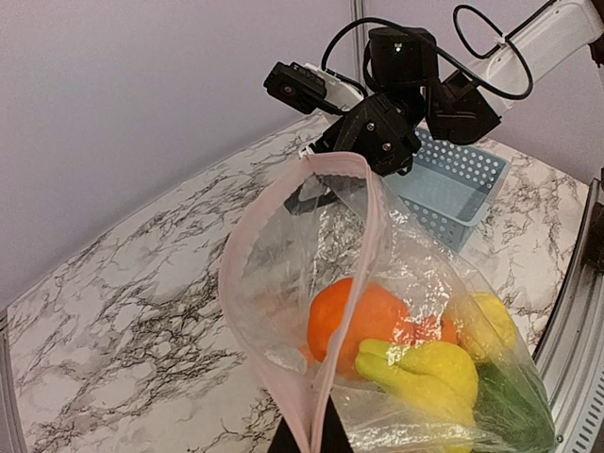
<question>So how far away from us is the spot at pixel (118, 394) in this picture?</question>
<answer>It's about 33.7 centimeters away.</answer>
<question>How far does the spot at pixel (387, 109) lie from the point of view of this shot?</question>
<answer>Roughly 25.4 centimeters.</answer>
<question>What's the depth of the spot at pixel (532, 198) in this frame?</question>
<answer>It's 51.5 centimeters away.</answer>
